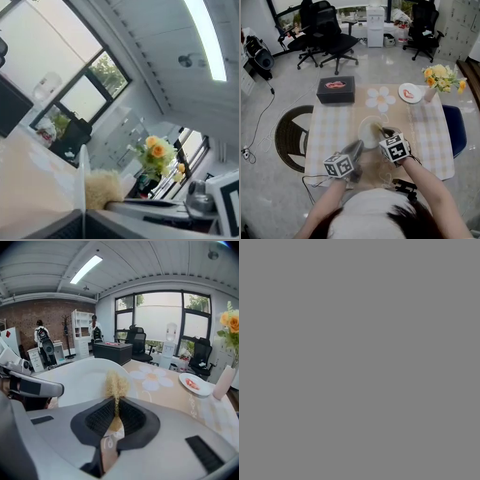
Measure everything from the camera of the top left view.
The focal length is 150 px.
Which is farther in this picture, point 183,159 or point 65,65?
point 183,159

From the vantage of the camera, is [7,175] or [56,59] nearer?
[7,175]

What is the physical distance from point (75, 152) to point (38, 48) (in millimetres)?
1868

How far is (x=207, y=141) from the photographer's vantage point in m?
4.147

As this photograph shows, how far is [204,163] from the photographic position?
402.3 centimetres

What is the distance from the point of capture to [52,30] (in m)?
2.205

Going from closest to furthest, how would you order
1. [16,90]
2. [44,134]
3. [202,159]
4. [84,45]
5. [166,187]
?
[16,90], [44,134], [84,45], [166,187], [202,159]

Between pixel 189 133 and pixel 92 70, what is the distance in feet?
9.574

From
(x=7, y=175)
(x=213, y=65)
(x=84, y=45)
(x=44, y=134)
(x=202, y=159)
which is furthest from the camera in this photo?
(x=202, y=159)

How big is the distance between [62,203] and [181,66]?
9.157ft

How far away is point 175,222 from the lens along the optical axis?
0.423 feet

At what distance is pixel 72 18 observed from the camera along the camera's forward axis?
2349 millimetres

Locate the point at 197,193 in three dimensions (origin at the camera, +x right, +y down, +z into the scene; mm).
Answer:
(103, 88, 167)

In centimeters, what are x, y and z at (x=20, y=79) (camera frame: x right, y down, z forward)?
(-159.2, -71.4, 205.5)

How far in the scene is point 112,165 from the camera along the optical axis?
2.601 m

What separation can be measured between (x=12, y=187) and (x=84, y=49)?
287.3 centimetres

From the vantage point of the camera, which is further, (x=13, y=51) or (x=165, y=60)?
(x=165, y=60)

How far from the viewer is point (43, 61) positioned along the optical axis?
7.265ft

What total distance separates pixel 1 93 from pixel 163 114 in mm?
3522

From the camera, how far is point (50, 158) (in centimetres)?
37.7

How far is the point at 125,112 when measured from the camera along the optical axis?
2610 mm

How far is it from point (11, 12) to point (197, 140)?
5.105 metres

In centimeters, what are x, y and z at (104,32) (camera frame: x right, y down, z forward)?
(-22.6, -161.9, 255.6)
